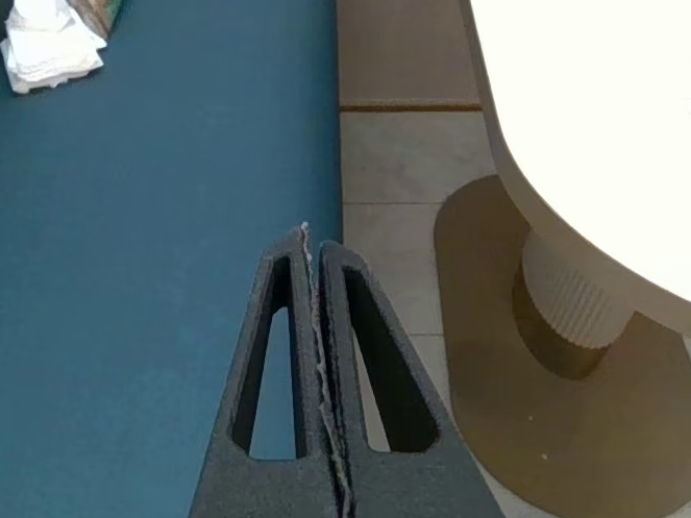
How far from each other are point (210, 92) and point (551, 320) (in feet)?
2.113

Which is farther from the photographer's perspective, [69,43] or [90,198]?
[69,43]

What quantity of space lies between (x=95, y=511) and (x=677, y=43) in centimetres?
55.2

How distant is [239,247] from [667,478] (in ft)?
2.542

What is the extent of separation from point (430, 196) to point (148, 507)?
3.592ft

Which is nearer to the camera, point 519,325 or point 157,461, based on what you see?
point 157,461

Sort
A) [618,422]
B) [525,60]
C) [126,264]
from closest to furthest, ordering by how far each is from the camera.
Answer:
[525,60] < [126,264] < [618,422]

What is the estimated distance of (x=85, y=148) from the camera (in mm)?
849

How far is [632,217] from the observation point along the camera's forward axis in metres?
0.363

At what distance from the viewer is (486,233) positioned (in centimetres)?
141.6

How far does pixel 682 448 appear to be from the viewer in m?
1.127

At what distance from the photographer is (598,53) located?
458mm

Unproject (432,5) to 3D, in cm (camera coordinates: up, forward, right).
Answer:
(54.6, 152.4, 17.9)

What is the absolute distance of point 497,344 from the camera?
48.78 inches

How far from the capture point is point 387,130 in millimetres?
1681

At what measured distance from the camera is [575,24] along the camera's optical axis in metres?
0.480

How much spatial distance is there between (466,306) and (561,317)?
0.216 m

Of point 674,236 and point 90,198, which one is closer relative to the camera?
point 674,236

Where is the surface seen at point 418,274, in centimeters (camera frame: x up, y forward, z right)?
(-3.1, 138.7, 13.9)

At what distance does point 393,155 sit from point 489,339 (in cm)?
55.3

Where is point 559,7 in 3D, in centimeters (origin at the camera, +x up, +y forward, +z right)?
(17.1, 49.4, 14.3)

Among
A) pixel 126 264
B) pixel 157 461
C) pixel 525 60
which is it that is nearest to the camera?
pixel 525 60

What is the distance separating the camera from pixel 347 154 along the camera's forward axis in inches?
63.81
